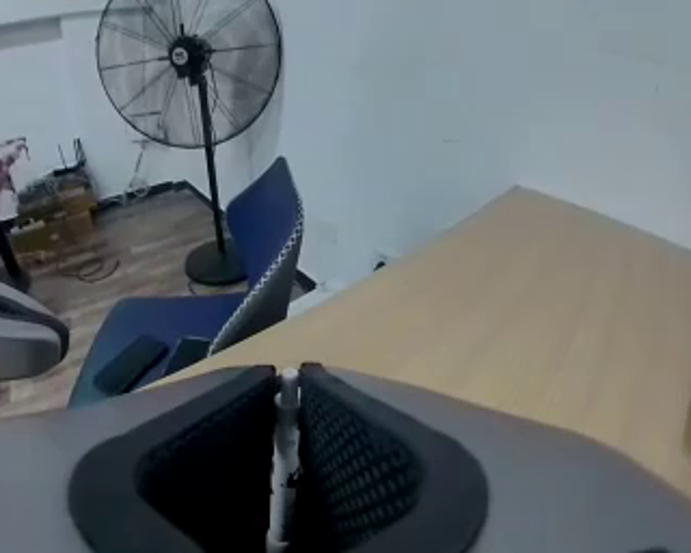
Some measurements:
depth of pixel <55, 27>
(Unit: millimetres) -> Around 1162 millimetres.
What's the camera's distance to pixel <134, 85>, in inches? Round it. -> 38 inches from the camera.
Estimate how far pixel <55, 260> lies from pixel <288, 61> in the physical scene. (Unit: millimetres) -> My estimate is 1723 millimetres.
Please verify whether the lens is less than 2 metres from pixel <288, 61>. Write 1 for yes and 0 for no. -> 1
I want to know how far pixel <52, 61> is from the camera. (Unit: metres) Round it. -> About 1.27 metres.
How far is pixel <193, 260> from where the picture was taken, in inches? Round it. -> About 61 inches.
